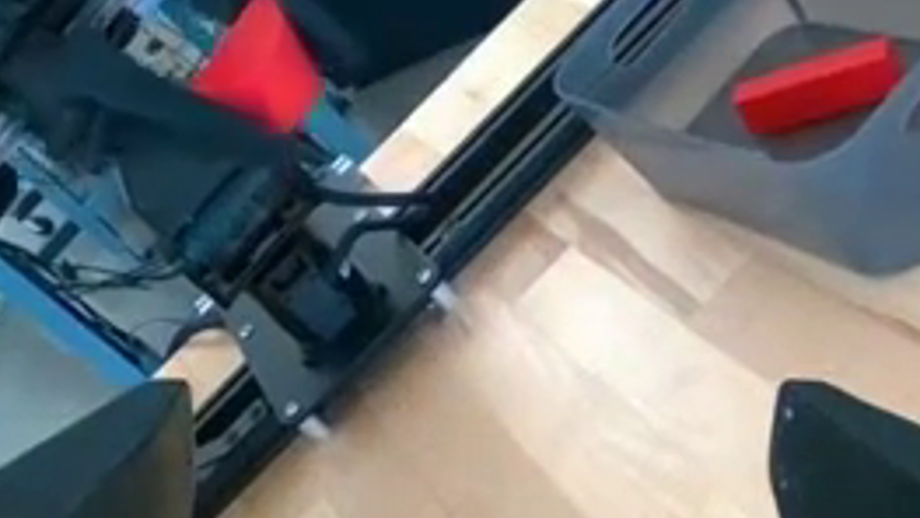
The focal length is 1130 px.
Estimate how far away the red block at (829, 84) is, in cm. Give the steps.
Real span ≈ 7.4 cm
Edges: (741, 114), (900, 61)
Span in pixels = √((900 - 741)² + (114 - 61)²) = 168 px
Depth = focal length · real span / span in pixels = 1130 · 7.4 / 168 = 49.8 cm
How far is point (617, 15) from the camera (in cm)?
57.2
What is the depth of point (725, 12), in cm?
59.6
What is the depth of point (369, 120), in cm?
265.7
